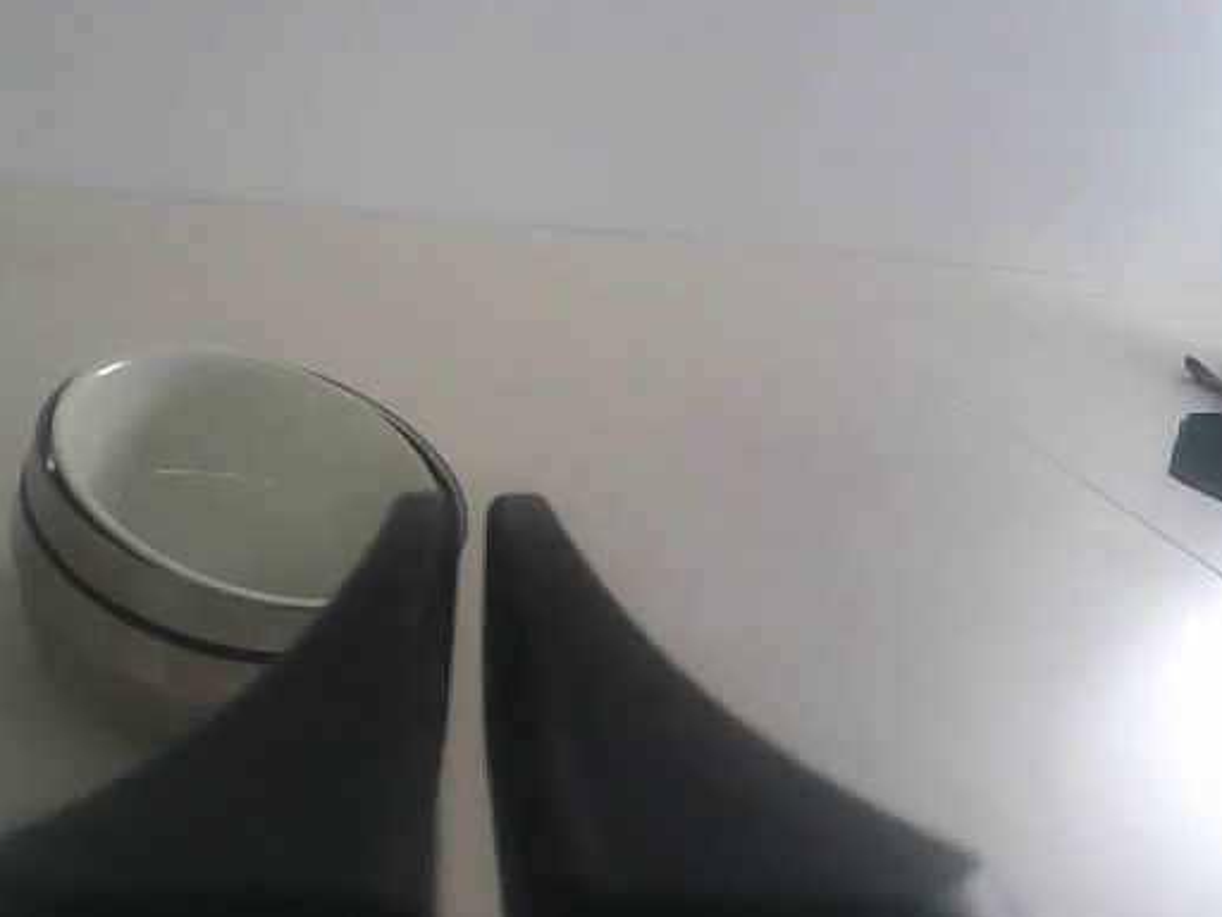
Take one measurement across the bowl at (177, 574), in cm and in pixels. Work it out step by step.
Physical size ≈ 13.5 cm
Edge pixels: (30, 624), (357, 392)
Apparent size = √((357 − 30)² + (624 − 392)²) = 401 px
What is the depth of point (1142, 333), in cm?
115.7
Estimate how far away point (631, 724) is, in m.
0.077
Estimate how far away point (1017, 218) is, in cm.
114.0
